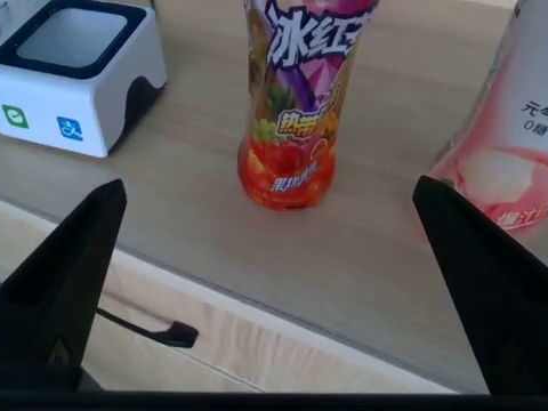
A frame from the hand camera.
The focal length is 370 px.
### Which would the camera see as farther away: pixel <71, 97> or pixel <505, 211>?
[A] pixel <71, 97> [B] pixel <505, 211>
A

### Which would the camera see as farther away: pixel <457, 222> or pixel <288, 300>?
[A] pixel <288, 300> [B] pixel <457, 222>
A

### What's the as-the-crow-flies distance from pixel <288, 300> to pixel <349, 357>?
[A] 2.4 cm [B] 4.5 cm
B

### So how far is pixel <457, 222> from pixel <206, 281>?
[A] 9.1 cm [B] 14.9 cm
B

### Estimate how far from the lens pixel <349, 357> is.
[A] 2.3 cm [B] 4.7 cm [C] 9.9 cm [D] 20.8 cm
D

